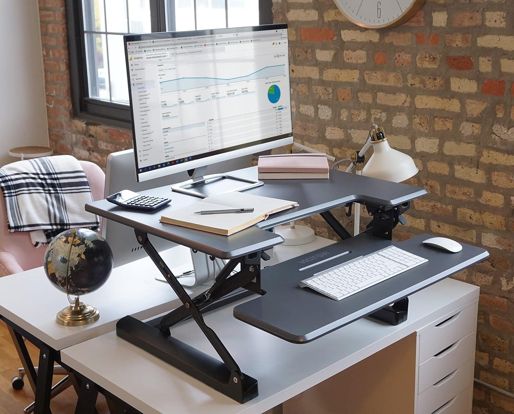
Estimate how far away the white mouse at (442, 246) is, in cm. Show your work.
Opposite edges: (425, 240), (461, 251)
True size ≈ 10.3 cm
Size in pixels = √((461 − 425)² + (251 − 240)²) = 38 px
Focal length ≈ 610 px
Depth = focal length × true size / size in pixels = 610 × 10.3 / 38 = 165.3 cm
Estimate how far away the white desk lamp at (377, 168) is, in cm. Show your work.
Opposite edges: (418, 170), (354, 235)
True size ≈ 27.6 cm
Size in pixels = √((418 − 354)² + (235 − 170)²) = 91 px
Depth = focal length × true size / size in pixels = 610 × 27.6 / 91 = 185.0 cm
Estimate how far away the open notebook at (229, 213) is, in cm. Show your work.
Opposite edges: (173, 224), (293, 201)
True size ≈ 29.6 cm
Size in pixels = √((293 − 173)² + (224 − 201)²) = 122 px
Depth = focal length × true size / size in pixels = 610 × 29.6 / 122 = 148.0 cm
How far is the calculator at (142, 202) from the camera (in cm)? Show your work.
Opposite edges: (109, 195), (164, 207)
True size ≈ 14.6 cm
Size in pixels = √((164 − 109)² + (207 − 195)²) = 56 px
Depth = focal length × true size / size in pixels = 610 × 14.6 / 56 = 159.0 cm
